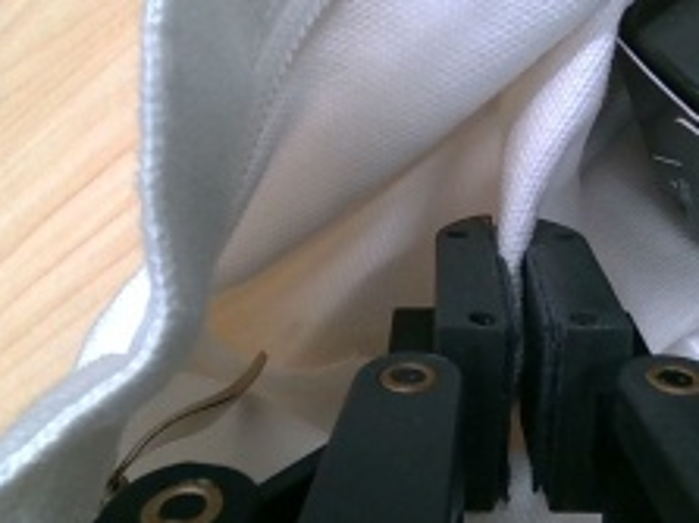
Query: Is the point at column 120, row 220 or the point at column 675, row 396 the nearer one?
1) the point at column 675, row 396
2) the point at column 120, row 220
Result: 1)
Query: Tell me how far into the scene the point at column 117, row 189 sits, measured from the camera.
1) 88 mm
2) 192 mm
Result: 2)
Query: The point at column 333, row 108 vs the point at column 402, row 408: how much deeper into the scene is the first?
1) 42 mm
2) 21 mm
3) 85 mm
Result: 1)
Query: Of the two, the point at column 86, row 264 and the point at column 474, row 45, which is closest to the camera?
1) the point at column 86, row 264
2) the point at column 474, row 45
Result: 2)
